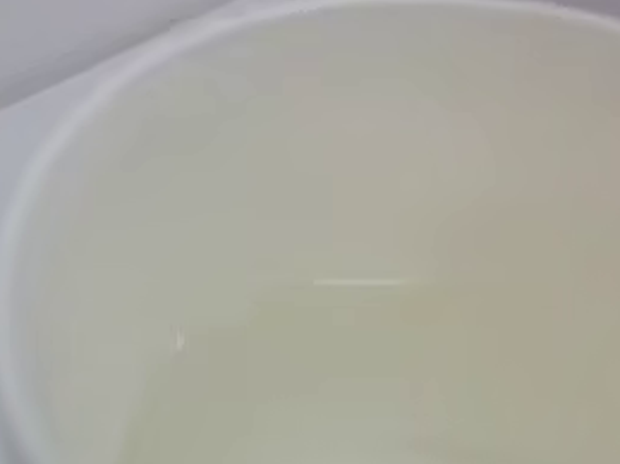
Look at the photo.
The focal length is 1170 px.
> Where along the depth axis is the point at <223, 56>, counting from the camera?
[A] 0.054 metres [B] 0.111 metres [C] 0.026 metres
B
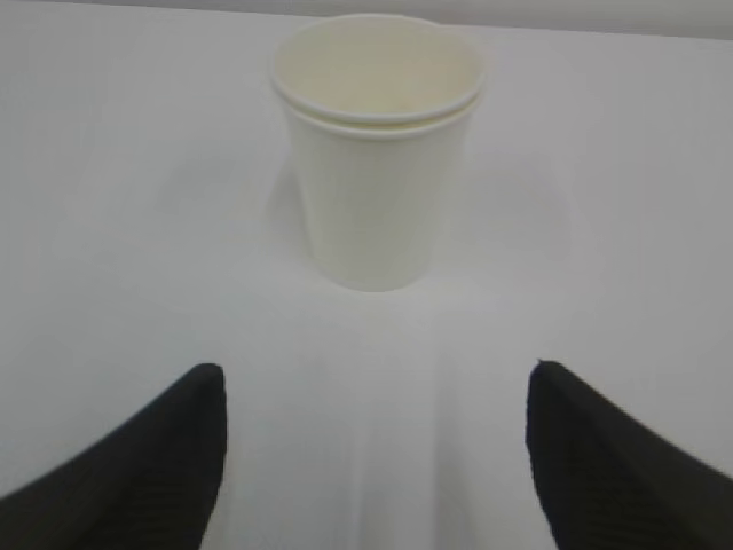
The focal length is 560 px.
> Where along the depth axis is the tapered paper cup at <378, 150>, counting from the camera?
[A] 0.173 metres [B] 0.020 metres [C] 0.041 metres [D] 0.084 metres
A
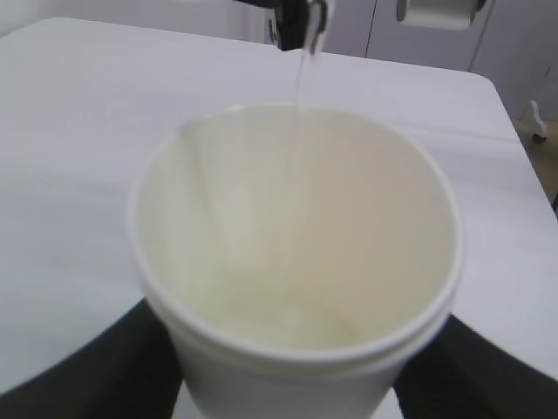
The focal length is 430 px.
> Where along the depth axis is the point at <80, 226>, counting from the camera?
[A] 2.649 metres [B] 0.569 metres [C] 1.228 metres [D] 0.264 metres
D
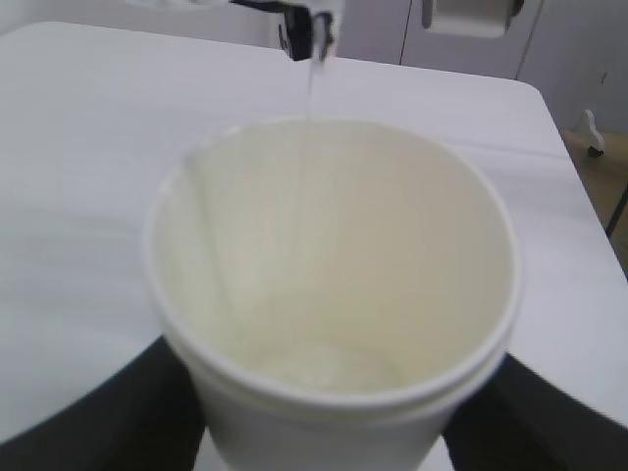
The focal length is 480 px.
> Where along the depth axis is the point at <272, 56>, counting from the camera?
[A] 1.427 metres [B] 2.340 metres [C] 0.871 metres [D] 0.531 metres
D
